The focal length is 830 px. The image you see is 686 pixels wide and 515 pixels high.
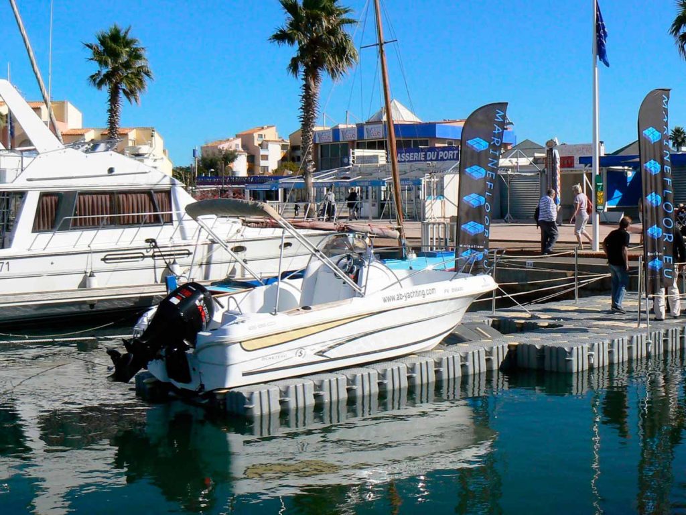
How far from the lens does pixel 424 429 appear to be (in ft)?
31.8

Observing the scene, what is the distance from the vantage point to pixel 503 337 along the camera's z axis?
42.1 feet

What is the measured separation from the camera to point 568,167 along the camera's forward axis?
35719 mm

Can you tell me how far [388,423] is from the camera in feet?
32.6

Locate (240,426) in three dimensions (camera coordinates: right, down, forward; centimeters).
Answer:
(-122, 200, 978)

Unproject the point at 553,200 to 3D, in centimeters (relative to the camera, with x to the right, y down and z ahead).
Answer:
(516, -139, 2022)

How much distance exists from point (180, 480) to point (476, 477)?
9.56 feet

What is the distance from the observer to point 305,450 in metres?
8.93

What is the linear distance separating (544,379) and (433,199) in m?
22.4

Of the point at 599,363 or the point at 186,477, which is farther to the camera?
the point at 599,363

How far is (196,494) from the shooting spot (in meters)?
7.72

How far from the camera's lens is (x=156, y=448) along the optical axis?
9.05m

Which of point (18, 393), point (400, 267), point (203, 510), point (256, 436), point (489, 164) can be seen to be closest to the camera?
point (203, 510)

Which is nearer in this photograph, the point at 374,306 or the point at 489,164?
the point at 374,306

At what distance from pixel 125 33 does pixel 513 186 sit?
710 inches

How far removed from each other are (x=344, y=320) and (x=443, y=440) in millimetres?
2109

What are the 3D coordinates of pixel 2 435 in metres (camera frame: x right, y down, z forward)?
(-3.89, 2.03, 9.44)

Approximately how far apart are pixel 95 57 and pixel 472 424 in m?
24.8

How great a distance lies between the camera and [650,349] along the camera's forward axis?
41.8ft

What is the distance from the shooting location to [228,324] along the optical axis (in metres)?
9.78

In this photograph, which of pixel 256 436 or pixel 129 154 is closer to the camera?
pixel 256 436

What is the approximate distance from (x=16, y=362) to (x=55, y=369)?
1.01 metres

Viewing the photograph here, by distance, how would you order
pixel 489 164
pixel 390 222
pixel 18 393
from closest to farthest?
pixel 18 393, pixel 489 164, pixel 390 222
